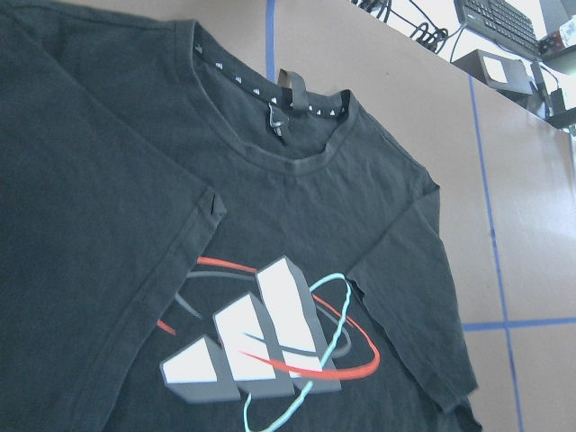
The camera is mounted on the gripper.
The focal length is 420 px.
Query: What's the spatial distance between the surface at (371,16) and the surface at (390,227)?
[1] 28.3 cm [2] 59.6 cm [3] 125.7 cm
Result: [1] 28.3 cm
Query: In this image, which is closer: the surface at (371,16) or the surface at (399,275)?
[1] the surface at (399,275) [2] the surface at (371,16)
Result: [1] the surface at (399,275)
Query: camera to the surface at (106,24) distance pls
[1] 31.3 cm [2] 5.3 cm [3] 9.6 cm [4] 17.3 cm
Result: [1] 31.3 cm
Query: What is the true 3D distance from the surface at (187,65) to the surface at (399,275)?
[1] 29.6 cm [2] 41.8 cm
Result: [1] 29.6 cm
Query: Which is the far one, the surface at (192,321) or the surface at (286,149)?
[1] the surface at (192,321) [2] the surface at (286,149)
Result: [2] the surface at (286,149)
